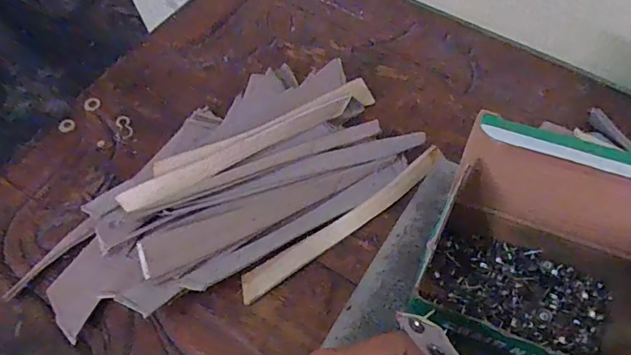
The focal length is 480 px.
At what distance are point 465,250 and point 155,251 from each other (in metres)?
0.21

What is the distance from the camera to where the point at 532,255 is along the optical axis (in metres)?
0.30

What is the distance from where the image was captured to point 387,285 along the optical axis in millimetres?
313

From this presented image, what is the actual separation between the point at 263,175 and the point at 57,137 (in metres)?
0.19

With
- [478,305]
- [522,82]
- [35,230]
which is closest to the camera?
[478,305]

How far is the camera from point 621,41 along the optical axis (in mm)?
385

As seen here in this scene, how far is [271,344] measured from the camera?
314mm

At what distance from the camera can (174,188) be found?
0.35 m

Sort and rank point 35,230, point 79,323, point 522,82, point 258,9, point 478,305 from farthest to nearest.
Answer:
point 258,9, point 522,82, point 35,230, point 79,323, point 478,305

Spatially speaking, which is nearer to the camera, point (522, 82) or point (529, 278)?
point (529, 278)

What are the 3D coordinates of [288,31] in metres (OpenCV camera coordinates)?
(-0.025, -0.137, 0.470)

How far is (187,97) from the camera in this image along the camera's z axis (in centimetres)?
43.2

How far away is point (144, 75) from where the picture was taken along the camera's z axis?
0.44 m

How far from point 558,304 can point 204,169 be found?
10.14 inches

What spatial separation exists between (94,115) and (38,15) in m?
0.94

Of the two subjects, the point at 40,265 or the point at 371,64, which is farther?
the point at 371,64

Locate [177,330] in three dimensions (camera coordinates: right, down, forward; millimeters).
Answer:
(-94, 106, 323)

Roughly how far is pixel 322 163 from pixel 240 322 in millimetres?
130

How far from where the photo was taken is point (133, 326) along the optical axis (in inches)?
12.82

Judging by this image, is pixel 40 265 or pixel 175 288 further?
pixel 40 265

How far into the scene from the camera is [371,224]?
355 mm

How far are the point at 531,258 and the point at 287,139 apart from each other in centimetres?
19.3

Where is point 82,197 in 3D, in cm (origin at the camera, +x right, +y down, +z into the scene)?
(-18.3, 1.7, 38.5)
